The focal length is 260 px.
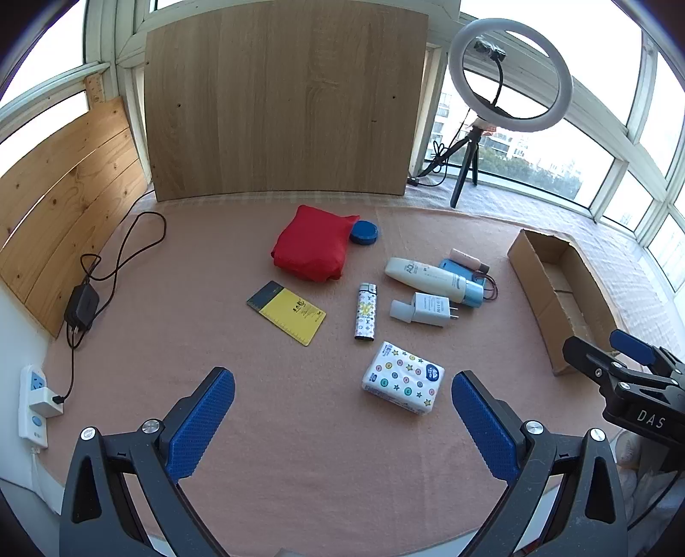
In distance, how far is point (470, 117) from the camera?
423 mm

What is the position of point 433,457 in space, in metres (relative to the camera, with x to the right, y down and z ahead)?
(0.090, 0.164, 0.213)

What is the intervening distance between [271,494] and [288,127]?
20.69 inches

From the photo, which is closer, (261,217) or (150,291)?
(150,291)

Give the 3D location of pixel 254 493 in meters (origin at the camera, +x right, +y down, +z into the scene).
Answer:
(-0.082, 0.185, 0.179)

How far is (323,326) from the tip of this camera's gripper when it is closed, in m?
0.173

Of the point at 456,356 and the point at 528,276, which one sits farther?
the point at 528,276

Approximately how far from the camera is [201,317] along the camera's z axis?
0.952 ft

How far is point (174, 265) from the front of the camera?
1.111ft

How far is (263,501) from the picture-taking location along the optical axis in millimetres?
175

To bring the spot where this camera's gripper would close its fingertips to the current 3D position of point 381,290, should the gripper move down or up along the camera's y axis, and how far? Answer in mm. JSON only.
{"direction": "up", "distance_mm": 37}

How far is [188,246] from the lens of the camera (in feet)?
1.197

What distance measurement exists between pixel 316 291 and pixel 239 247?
0.146 metres

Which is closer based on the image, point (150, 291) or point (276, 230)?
point (150, 291)

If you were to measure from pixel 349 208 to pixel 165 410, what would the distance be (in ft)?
1.376

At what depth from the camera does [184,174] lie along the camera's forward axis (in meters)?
0.421

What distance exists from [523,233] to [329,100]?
405 mm

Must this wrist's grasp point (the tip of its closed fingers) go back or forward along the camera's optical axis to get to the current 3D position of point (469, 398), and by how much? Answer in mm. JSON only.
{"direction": "back", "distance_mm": 43}

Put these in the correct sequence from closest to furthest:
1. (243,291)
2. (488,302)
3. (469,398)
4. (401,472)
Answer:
(469,398)
(401,472)
(243,291)
(488,302)

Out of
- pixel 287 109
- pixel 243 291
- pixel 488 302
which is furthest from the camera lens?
pixel 287 109

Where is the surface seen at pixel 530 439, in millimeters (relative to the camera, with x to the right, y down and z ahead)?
(57, 45, 56)

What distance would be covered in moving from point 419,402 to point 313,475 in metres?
0.122

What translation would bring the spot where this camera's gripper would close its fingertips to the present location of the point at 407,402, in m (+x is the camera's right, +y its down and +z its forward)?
(0.061, 0.070, 0.100)

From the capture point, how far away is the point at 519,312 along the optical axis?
1.110 feet

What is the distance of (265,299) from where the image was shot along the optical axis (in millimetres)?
316

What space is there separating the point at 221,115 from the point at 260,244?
26.7cm

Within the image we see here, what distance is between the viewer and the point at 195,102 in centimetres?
33.1
